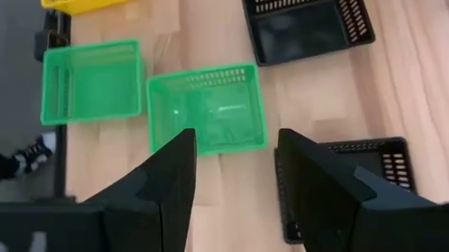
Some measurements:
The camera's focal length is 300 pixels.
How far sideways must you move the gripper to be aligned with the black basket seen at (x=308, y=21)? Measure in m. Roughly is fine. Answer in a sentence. Compared with the fingertips, the black basket seen at (x=308, y=21) sits off to the side by 0.14 meters right.
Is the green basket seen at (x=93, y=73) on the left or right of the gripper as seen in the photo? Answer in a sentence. To center on the green basket seen at (x=93, y=73), the arm must translate left.
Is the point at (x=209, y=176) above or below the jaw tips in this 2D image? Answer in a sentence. The point at (x=209, y=176) appears below the jaw tips in the 2D image.
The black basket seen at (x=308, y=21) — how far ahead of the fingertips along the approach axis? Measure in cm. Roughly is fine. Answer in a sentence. In the pointing direction, the distance still to close between the jaws and the black basket seen at (x=308, y=21) is 36 centimeters.
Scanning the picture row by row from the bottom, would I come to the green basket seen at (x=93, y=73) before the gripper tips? No.
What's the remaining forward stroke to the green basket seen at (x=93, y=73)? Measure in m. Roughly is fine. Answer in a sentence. Looking down the gripper's axis, the fingertips are behind the green basket seen at (x=93, y=73) by 0.37 meters.
